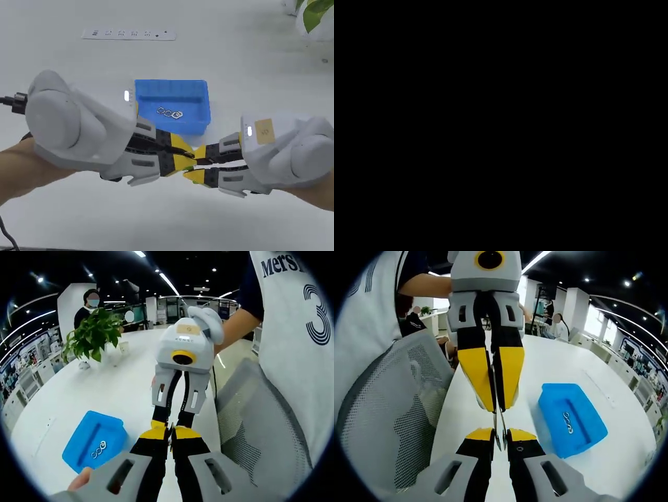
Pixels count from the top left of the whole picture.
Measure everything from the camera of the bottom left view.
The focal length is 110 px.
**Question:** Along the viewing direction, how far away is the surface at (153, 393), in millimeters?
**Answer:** 167 mm.

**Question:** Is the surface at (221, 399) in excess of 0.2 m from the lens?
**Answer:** Yes.

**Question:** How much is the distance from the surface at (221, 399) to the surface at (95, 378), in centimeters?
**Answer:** 56.5 cm.

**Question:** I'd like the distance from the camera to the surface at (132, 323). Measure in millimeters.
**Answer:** 1553 mm.

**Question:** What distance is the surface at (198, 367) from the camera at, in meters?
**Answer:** 0.137 m.

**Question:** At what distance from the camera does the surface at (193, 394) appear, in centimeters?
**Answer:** 15.6 cm.

